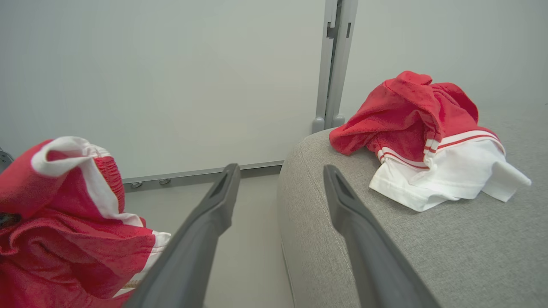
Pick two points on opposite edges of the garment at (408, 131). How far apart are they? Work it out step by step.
Actual span ~ 16.6 cm
Endpoints: (372, 91), (470, 198)
Span in the image = sqrt((470 - 372)**2 + (198 - 91)**2) = 145 px
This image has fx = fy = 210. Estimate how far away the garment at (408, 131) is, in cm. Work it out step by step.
Distance from the camera = focal length * actual span / span in the image = 210 * 16.6 / 145 = 24.0 cm
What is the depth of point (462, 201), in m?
0.224
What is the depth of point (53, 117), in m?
0.550
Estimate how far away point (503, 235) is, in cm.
18.8
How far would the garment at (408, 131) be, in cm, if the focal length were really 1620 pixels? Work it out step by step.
Distance from the camera = focal length * actual span / span in the image = 1620 * 16.6 / 145 = 185.5 cm
